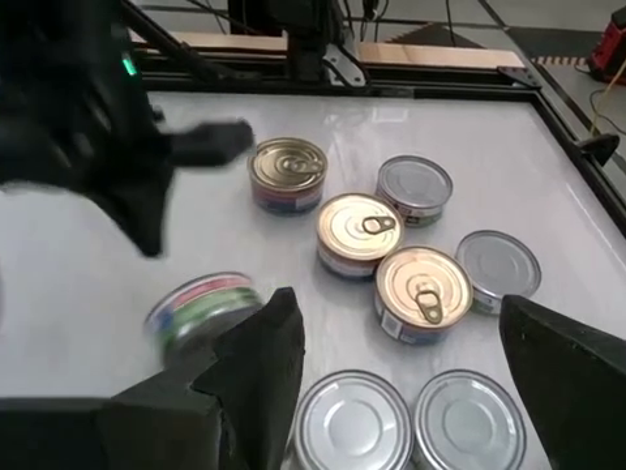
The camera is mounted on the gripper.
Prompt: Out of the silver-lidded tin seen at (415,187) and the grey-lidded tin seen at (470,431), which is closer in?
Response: grey-lidded tin

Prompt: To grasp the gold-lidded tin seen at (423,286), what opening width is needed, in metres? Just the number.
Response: 0.085

